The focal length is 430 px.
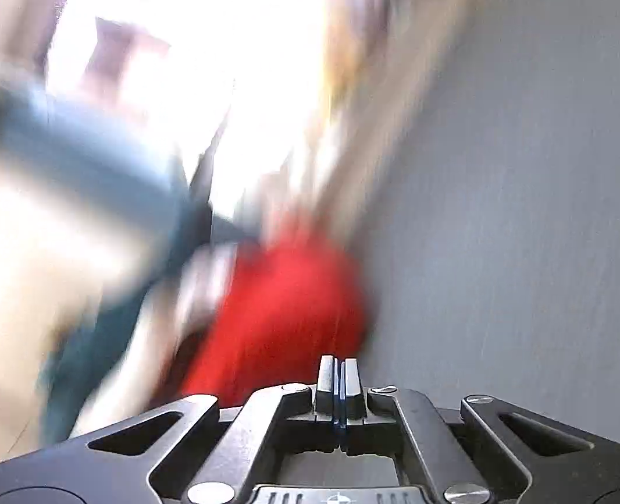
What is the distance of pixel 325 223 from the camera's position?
4.072 ft

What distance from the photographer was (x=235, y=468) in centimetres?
6.4

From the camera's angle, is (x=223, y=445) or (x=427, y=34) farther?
(x=427, y=34)

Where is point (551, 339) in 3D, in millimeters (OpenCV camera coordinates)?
(177, 64, 285)

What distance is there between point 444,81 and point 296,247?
488 millimetres

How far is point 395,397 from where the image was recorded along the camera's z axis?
94 millimetres

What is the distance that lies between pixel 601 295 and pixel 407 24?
3.451 feet

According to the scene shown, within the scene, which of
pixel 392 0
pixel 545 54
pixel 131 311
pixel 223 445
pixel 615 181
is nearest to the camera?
pixel 223 445

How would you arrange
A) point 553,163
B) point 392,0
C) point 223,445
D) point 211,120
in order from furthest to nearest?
point 211,120 → point 392,0 → point 553,163 → point 223,445

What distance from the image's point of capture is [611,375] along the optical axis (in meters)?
0.21

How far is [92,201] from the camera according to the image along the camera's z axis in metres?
1.83

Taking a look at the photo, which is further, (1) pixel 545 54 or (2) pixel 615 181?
(1) pixel 545 54

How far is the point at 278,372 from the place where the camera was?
0.74 m

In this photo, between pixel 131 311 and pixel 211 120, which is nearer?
pixel 131 311

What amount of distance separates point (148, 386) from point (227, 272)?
306 mm

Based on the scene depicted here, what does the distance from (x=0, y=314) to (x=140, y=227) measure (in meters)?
0.72

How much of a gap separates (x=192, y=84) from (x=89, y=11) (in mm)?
749

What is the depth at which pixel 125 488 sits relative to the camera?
5.6 cm

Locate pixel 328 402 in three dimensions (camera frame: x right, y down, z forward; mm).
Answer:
(4, 35, 99)

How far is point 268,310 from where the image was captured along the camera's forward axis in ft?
2.40

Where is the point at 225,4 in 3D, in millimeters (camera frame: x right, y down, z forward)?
(-398, -1122, 1748)

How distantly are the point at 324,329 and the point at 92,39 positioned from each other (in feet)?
6.75

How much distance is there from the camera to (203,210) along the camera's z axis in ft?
2.88
